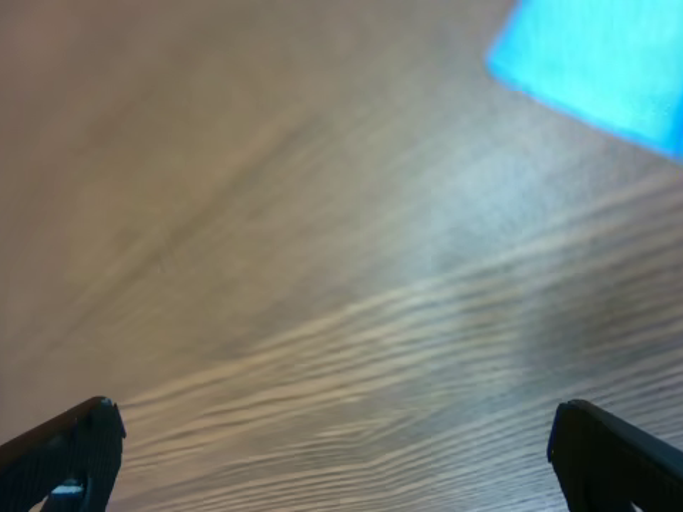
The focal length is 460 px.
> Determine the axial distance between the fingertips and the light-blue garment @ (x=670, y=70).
About 6 inches.
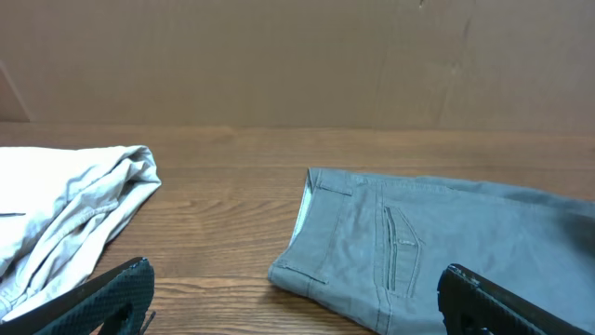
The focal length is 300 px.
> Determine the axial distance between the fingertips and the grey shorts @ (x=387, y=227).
About 9 inches.
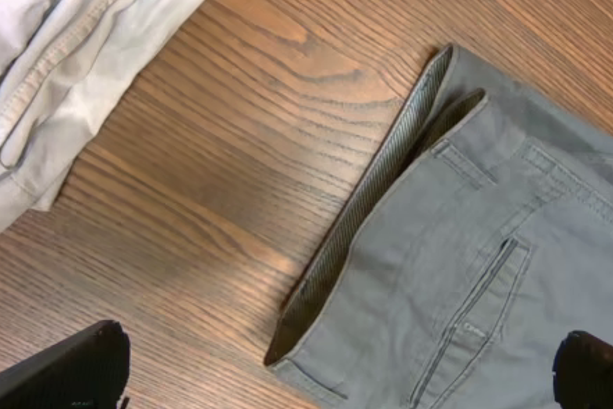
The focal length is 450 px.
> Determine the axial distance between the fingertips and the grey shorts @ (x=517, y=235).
About 8 inches.
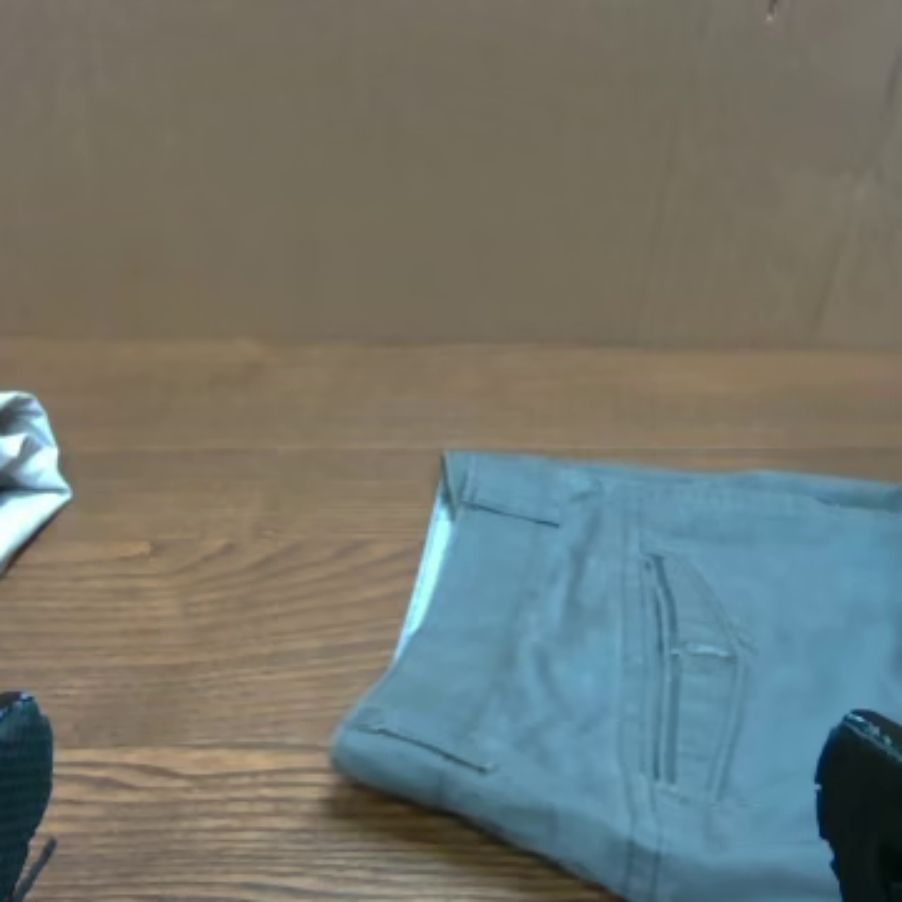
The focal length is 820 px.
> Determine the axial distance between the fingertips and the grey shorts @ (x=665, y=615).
About 9 inches.
